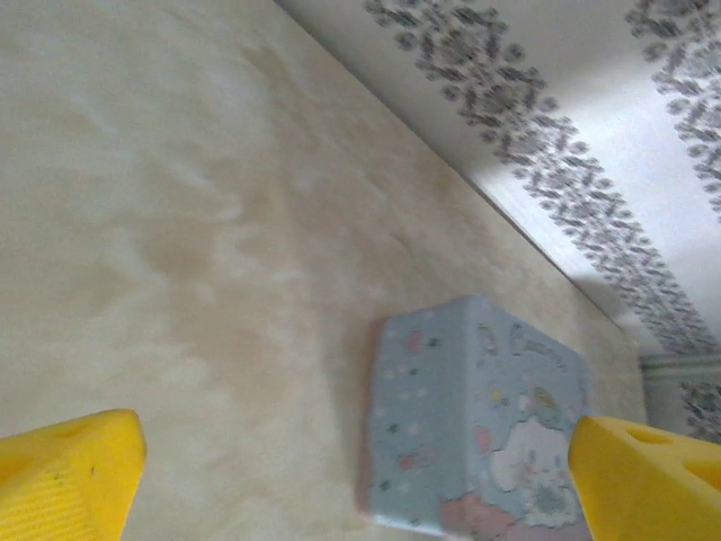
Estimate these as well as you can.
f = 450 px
In this picture, how far from the camera is the point at x=237, y=408?
21.8cm

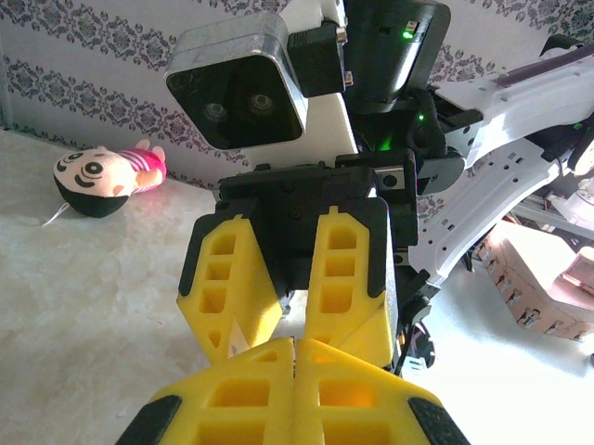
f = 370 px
In this picture, how far from the camera is the point at x=13, y=226?
50.5cm

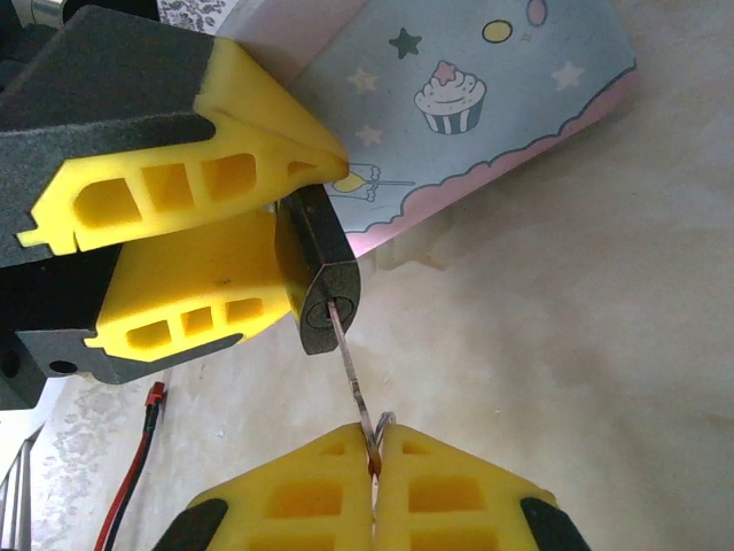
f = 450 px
In this picture, how far from the camera is the point at x=297, y=206?
9.6cm

